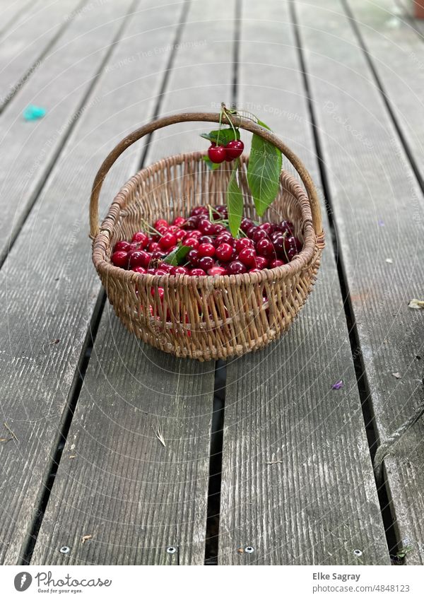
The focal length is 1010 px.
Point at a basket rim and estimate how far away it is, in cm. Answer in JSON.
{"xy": [202, 280], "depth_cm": 102.1}
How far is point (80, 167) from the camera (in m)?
1.56
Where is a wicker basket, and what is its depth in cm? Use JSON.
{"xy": [204, 297], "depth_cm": 103.1}
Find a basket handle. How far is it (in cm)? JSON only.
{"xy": [210, 119], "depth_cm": 108.0}
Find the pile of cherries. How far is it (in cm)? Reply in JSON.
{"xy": [208, 245], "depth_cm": 117.2}
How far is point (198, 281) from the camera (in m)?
1.02
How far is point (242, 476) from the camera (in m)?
1.00
